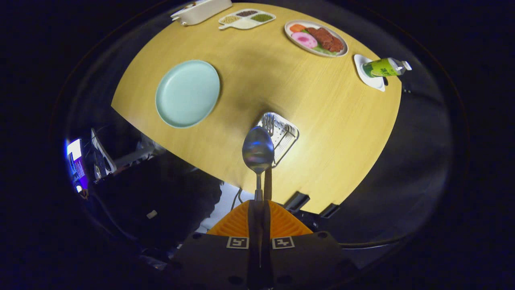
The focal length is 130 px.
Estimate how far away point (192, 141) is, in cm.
31.9
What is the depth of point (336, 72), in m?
0.253
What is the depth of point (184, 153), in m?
0.327
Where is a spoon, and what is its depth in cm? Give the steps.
Position in the image: (256, 151)
Edge pixels: (245, 163), (271, 163)
Apparent size = 271 - 245 = 26 px
True size ≈ 3.1 cm
Distance from the camera = focal length · true size / apparent size = 130 · 3.1 / 26 = 15.5 cm
